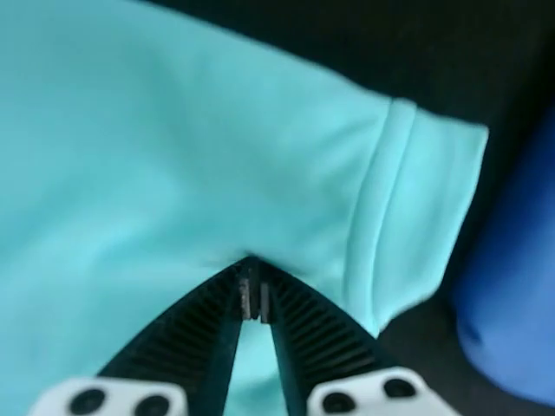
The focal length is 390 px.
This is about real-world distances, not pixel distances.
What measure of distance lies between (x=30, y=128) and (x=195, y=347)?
0.088 m

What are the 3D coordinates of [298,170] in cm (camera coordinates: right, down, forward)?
(0.9, -1.1, 13.0)

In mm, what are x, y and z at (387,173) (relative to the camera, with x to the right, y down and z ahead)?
(38, -10, 131)

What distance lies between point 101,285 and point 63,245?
1.8cm

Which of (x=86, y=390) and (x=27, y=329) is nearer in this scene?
(x=86, y=390)

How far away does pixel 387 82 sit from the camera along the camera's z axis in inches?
5.25

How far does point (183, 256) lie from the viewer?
13.6 cm

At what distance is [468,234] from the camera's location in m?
0.144

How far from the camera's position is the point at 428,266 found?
0.139 meters

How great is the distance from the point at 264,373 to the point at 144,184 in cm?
8.4

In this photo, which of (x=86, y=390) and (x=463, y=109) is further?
(x=463, y=109)

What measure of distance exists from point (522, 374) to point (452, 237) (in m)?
0.056

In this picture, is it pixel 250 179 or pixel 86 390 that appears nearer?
pixel 86 390

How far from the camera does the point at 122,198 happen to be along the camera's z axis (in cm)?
13.1

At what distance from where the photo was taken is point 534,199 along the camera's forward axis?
128 mm

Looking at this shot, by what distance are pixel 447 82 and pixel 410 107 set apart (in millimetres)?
16

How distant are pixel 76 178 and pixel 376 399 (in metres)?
0.110

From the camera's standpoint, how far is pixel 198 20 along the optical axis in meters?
0.123

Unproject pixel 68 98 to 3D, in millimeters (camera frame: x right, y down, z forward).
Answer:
(-64, -32, 123)

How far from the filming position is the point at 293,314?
0.338 ft

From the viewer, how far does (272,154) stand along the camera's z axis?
0.424 ft
